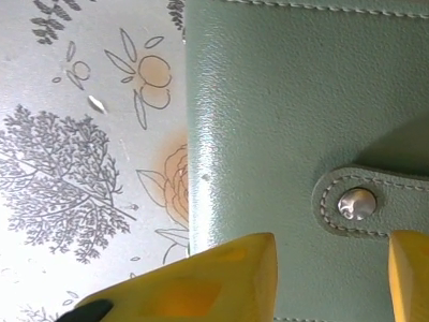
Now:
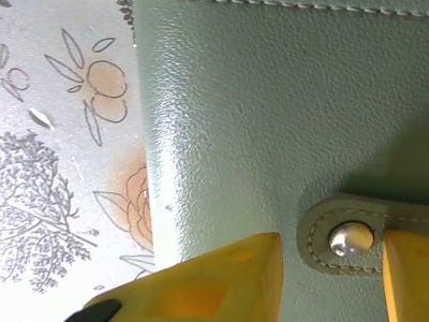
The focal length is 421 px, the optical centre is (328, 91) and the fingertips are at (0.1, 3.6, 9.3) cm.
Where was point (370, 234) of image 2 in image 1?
[373, 200]
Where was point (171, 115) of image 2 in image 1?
[212, 96]
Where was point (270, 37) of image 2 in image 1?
[295, 32]
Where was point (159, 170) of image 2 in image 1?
[199, 144]
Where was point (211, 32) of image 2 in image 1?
[248, 28]
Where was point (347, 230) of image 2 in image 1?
[354, 196]
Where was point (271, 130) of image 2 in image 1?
[293, 109]
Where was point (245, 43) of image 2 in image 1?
[274, 37]
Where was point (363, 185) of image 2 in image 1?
[367, 156]
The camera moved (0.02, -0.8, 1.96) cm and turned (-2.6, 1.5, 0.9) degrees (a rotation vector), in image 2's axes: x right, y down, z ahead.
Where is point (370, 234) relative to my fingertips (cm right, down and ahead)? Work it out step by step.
Same point in image 1: (373, 200)
Lens distortion: small
Corrected for the turn = (373, 200) rotated by (2.6, -1.5, -0.9) degrees = (363, 179)
Shift in y = 179 - 234 = -55 px
Pixels from centre = 179 - 91 = 88 px
Depth = (focal length * move down - pixels from centre * move ahead) / shift = (421 * (-0.8) - 88 * 1.96) / (-55) = (-336.8 - 172.48) / (-55) = -509.28 / (-55) = 9.3 cm
Right of the camera = (x - centre x) * depth / focal length = (370 - 328) * 9.3 / 421 = 0.9 cm
Down from the camera = (y - centre y) * depth / focal length = (234 - 91) * 9.3 / 421 = 3.2 cm
Offset = (right, down, depth) - fingertips = (0.9, 3.2, 9.3) - (0.1, 3.6, 9.3) = (0.8, -0.4, 0.0) cm
Between the fingers? yes
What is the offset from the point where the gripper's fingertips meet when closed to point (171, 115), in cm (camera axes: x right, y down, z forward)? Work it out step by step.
Same point in image 1: (212, 96)
Lens distortion: small
Corrected for the turn = (212, 96) rotated by (2.6, -1.5, -0.9) degrees = (200, 79)
Shift in y = 79 - 115 = -36 px
Pixels from centre = 79 - 91 = -12 px
Depth = (focal length * move down - pixels from centre * move ahead) / shift = (421 * (-0.8) - (-12) * 1.96) / (-36) = (-336.8 - (-23.52)) / (-36) = -313.28 / (-36) = 8.7 cm
Right of the camera = (x - centre x) * depth / focal length = (171 - 328) * 8.7 / 421 = -3.2 cm
Down from the camera = (y - centre y) * depth / focal length = (115 - 91) * 8.7 / 421 = 0.5 cm
Offset = (right, down, depth) - fingertips = (-3.2, 0.5, 8.7) - (0.1, 3.6, 9.3) = (-3.3, -3.1, -0.6) cm
Between the fingers? no
